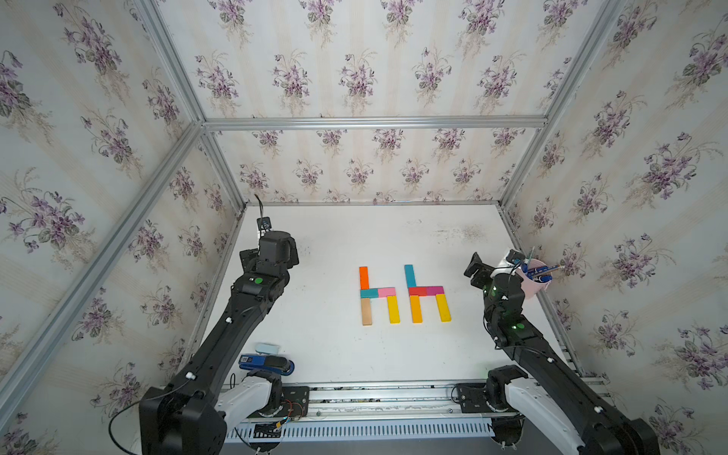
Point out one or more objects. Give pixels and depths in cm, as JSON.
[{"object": "long teal wooden block", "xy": [411, 281], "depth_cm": 96.4}, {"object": "orange wooden block", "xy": [364, 280], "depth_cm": 97.3}, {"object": "yellow wooden block", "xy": [394, 311], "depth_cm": 91.2}, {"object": "natural wood block", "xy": [366, 305], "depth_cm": 92.3}, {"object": "small teal wooden block", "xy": [371, 292], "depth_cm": 95.0}, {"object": "amber yellow wooden block", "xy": [416, 317], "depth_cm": 90.3}]
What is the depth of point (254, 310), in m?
0.506
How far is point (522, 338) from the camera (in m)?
0.581
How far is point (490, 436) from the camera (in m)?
0.709
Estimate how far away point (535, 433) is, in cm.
71.2
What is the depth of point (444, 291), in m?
0.953
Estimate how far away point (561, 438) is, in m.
0.497
